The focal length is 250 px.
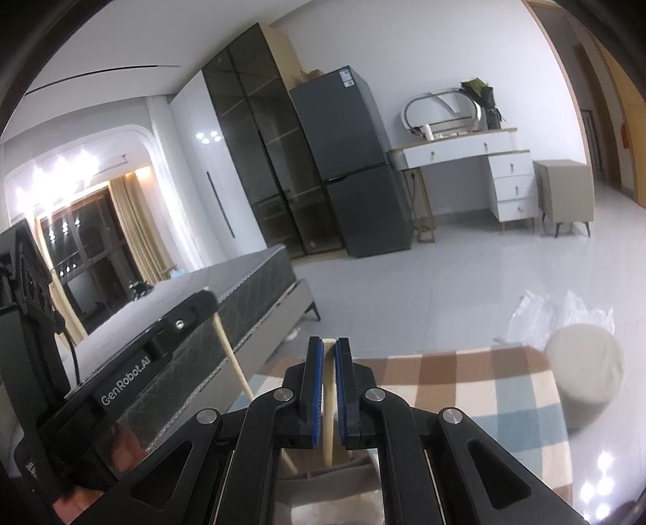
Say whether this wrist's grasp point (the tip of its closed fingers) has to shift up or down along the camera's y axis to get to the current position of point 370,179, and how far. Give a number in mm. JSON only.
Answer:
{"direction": "up", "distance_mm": 711}

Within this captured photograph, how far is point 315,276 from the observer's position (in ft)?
6.19

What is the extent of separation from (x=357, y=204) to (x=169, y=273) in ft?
10.82

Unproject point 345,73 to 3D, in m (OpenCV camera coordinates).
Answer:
(0.109, -1.364, 1.224)

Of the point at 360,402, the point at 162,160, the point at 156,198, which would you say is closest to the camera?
the point at 360,402

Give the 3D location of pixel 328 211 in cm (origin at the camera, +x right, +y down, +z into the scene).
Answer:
(-0.7, -53.9, 191.4)

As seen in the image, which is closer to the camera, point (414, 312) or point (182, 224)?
point (414, 312)

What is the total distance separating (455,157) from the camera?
1.31 meters

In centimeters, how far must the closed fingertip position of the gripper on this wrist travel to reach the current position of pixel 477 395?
29.7

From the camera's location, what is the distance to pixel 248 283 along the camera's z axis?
0.93 metres

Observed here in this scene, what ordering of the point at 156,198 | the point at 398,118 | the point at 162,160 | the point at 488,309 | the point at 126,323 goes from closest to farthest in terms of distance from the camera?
the point at 488,309 → the point at 126,323 → the point at 398,118 → the point at 162,160 → the point at 156,198

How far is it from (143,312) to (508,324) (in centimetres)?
179.4

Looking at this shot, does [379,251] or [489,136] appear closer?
[489,136]

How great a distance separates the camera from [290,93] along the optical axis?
1.39 m

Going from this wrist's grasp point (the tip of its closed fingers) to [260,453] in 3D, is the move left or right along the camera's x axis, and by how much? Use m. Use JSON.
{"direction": "left", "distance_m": 0.019}

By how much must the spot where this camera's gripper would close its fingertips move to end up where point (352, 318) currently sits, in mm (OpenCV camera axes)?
(116, 152, 1107)

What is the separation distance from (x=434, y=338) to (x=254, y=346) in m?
0.70

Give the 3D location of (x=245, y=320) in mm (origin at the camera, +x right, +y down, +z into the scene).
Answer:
(-315, 149, 891)

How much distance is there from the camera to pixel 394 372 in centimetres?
39.9

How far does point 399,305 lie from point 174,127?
2.91 meters

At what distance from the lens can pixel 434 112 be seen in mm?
1494

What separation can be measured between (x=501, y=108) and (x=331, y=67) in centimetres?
144.5

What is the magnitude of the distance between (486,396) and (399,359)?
174 mm

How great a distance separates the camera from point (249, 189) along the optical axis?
81.44 inches

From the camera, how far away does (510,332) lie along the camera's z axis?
2.372 ft

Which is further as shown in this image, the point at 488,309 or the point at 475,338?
the point at 488,309

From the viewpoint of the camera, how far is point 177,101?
1.83 m
